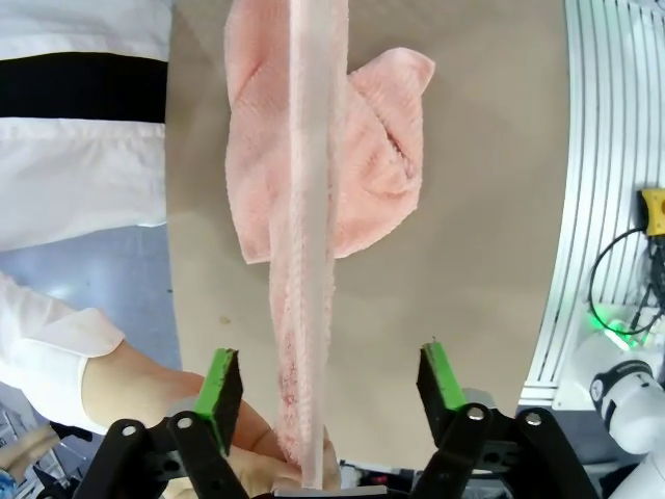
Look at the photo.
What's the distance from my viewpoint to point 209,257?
Approximately 58.2 cm.
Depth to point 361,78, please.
Around 44.5 cm.
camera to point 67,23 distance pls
Its depth is about 33.3 cm.
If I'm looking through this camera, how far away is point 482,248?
Roughly 48.7 cm from the viewpoint.
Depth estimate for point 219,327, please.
Roughly 61.2 cm from the viewpoint.
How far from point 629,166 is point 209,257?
Around 75.9 cm.
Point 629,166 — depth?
52.2 cm from the camera.
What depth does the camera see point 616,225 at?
55.4 cm from the camera.
